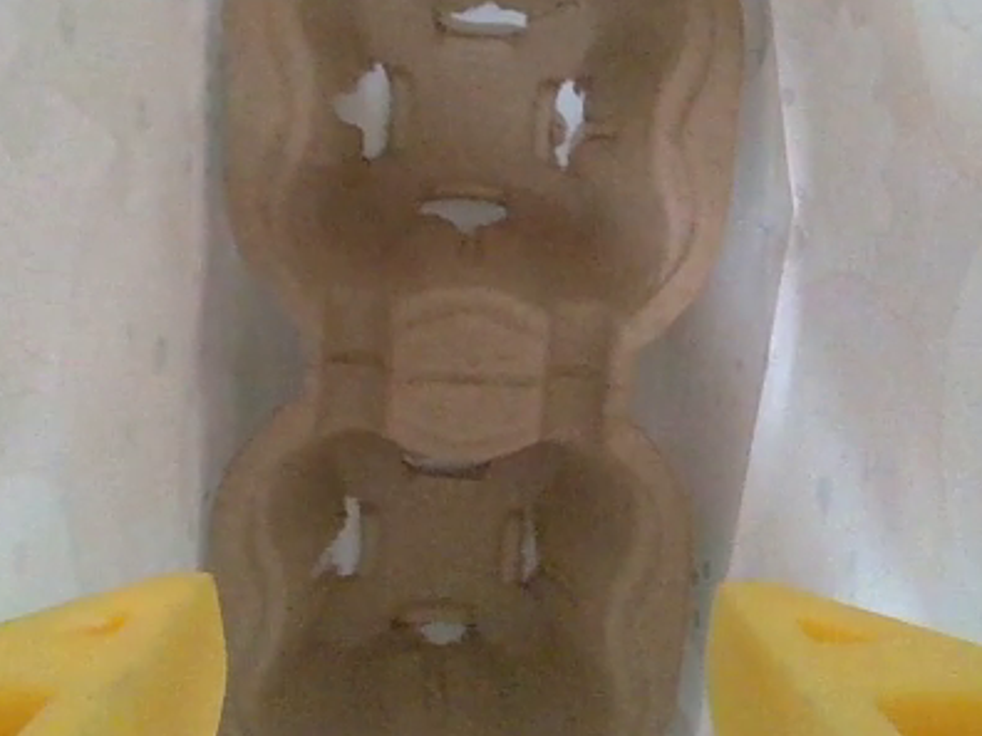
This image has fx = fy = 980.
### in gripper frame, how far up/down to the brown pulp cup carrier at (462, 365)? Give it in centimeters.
3.9 centimeters down

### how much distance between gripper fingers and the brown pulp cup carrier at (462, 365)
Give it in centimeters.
Approx. 11.3 centimeters

